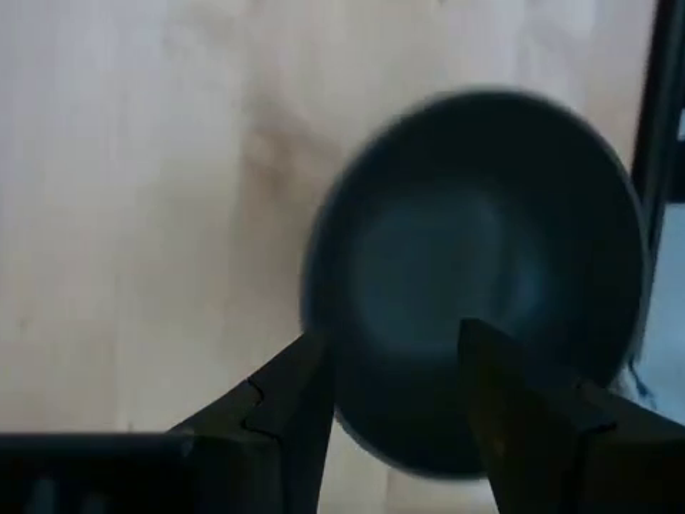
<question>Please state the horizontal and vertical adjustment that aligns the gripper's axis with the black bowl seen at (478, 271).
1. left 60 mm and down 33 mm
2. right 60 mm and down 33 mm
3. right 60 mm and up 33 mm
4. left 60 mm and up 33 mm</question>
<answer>2. right 60 mm and down 33 mm</answer>
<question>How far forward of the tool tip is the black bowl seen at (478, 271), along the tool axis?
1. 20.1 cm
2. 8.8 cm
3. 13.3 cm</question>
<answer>3. 13.3 cm</answer>
